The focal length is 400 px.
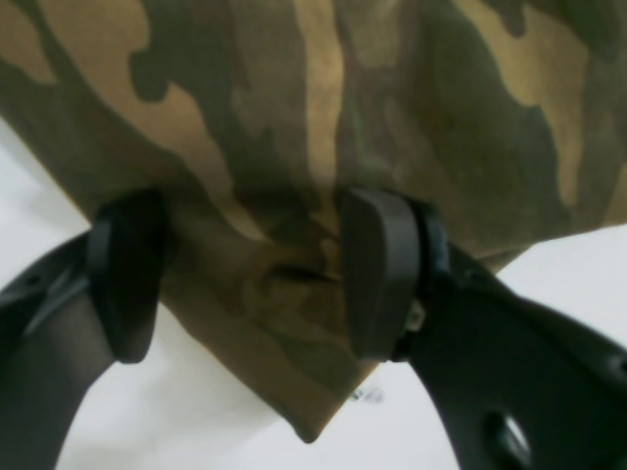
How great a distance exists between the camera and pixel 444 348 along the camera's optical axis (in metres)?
0.080

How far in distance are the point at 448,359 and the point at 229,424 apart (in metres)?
0.090

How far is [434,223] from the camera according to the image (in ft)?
0.267

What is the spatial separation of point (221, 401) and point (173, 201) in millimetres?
74

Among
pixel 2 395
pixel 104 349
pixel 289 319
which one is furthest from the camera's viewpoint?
pixel 289 319

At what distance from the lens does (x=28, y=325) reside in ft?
0.200

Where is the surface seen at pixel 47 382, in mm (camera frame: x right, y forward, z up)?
(-47, 65, -26)

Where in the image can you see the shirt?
[299,116]

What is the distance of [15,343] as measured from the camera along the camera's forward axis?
0.191ft

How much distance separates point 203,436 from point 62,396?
7.8 centimetres

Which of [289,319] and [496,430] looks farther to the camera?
[289,319]

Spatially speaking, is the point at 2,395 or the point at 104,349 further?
the point at 104,349

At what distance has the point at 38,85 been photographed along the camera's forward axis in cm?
9.3

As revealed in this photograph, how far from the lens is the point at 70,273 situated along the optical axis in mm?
72

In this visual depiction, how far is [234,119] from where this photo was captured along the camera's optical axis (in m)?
0.104

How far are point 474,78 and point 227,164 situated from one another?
73 millimetres

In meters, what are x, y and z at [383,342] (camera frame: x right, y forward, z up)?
(0.014, 0.085, -0.022)

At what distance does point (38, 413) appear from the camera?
2.52 inches
